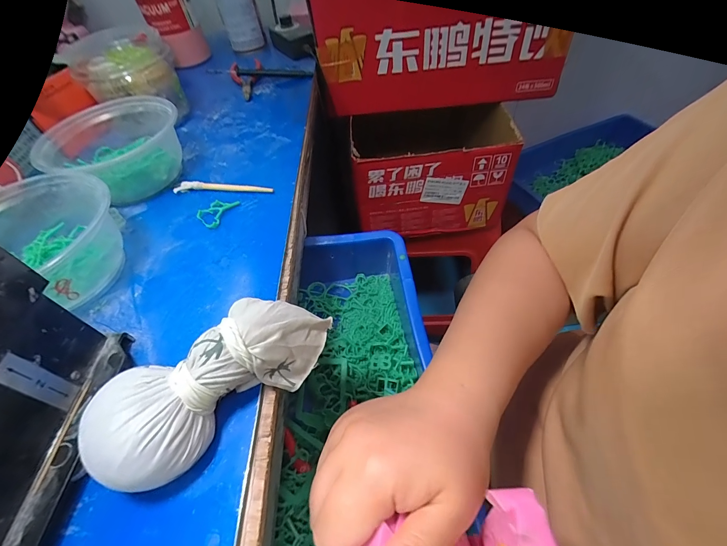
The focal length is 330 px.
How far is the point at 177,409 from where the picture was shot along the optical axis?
179 millimetres

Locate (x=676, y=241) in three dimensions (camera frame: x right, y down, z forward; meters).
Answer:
(0.159, -0.016, 0.169)

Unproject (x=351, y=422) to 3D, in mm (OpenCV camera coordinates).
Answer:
(-7, 79, 176)

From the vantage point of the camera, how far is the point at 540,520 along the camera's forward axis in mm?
128

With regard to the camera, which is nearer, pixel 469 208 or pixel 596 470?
pixel 596 470

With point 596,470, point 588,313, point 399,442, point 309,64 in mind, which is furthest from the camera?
point 309,64

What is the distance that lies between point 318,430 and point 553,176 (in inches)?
33.49

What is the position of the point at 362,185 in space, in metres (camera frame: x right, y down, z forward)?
(-0.001, -0.148, 0.563)

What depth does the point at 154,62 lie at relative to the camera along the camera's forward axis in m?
0.398

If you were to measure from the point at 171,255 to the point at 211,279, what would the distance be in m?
0.055

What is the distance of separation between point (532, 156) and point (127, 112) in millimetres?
841

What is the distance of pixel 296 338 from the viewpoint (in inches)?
8.60

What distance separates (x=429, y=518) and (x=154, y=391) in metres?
0.150

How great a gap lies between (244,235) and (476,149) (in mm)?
387

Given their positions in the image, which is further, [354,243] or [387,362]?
[354,243]

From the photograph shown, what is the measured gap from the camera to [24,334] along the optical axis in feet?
0.593

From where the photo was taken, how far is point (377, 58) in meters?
0.532

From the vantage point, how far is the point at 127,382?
17.9 cm

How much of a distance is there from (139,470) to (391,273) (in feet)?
1.074

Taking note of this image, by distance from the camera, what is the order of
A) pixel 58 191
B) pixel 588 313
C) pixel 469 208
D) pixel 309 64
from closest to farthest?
pixel 588 313, pixel 58 191, pixel 309 64, pixel 469 208

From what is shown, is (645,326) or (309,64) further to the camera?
(309,64)

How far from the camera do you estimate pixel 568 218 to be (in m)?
0.261

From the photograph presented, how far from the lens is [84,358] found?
217 millimetres
